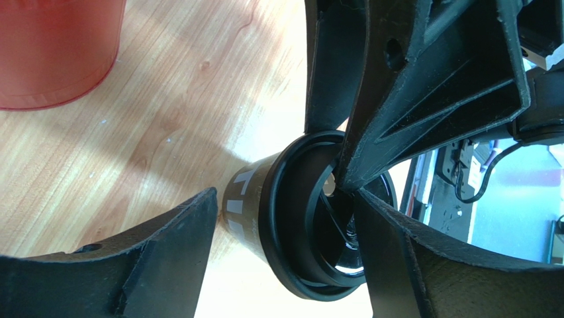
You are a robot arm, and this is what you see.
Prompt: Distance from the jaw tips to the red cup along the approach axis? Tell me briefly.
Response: Around 1.8 centimetres forward.

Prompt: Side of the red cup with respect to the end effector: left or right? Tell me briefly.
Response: Easy: left.

